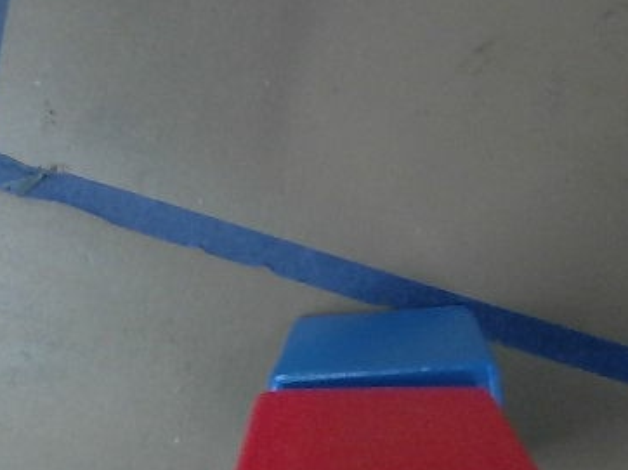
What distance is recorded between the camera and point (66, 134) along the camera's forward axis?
0.216 m

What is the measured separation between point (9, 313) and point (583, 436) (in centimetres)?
16.3

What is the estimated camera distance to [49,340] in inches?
8.89

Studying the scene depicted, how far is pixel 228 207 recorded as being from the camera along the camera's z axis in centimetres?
21.5

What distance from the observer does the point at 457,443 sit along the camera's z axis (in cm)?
13.8

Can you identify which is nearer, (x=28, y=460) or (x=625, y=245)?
(x=625, y=245)

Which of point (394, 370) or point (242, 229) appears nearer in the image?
point (394, 370)

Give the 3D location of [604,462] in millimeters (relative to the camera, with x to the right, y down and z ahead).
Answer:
(80, 63, 218)

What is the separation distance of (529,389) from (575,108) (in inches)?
2.94

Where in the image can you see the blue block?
[382,349]

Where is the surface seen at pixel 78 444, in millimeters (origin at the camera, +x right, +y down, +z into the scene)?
(-68, 61, 230)

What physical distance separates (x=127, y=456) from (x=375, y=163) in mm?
110

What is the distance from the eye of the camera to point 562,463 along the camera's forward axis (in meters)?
0.219

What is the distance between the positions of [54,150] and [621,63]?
0.147 meters

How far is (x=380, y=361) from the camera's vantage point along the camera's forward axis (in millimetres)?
175

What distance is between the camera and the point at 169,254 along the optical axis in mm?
219

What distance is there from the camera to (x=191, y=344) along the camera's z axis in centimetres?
22.3

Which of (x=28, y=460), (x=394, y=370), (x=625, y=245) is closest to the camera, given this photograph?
(x=394, y=370)
